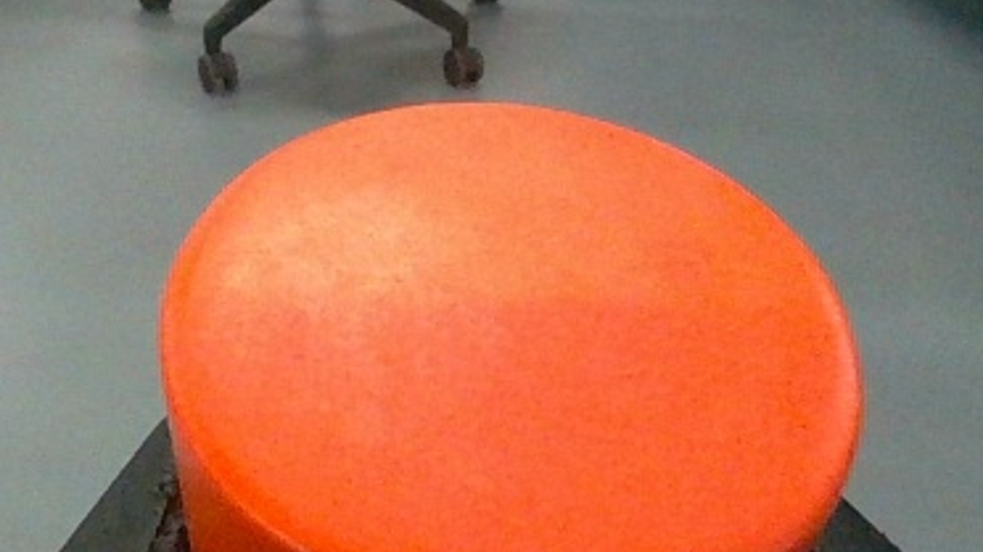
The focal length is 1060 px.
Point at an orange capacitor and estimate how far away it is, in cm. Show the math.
Location: (516, 431)
Edges: (178, 466), (852, 466)
Apparent size = 852 − 178 = 674 px
Actual size ≈ 4.0 cm
Distance = focal length × actual size / apparent size = 1060 × 4.0 / 674 = 6.3 cm
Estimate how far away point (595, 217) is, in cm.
7.0
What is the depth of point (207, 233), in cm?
7.2
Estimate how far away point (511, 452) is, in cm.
6.1
